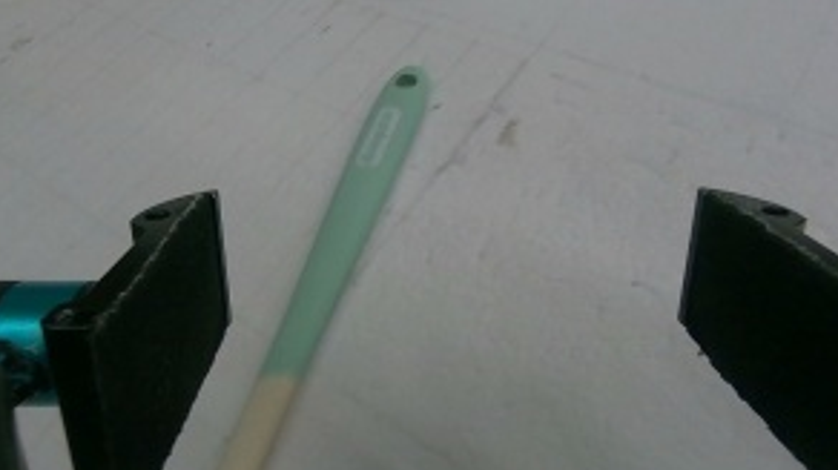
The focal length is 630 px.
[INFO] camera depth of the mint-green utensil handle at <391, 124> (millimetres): 191
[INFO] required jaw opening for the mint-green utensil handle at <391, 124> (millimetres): 13
